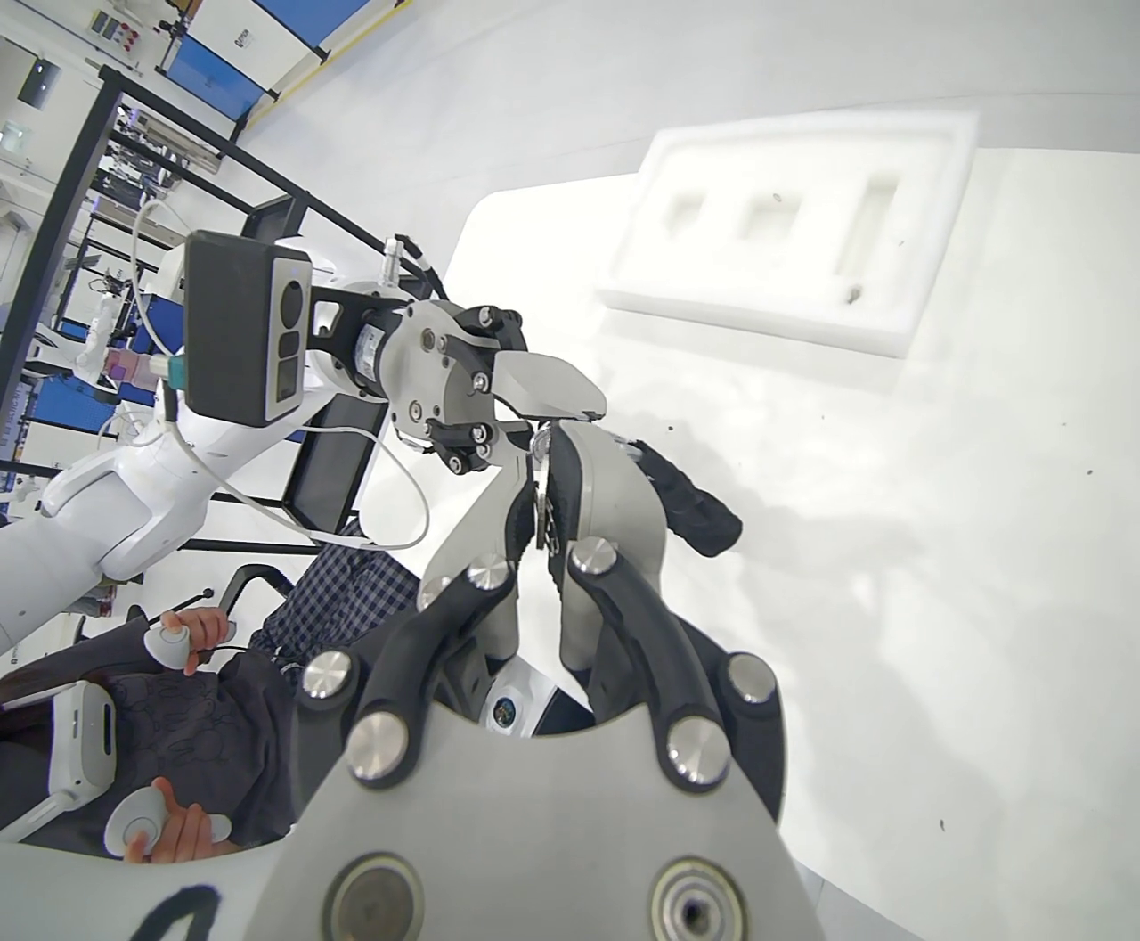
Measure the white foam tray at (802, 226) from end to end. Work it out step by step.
Real span ≈ 30.5 cm
Endpoints: (637, 184), (947, 238)
Span in pixels = √((947 − 637)² + (238 − 184)²) = 315 px
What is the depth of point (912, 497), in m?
0.311
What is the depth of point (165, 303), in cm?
141.1
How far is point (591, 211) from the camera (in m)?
0.555
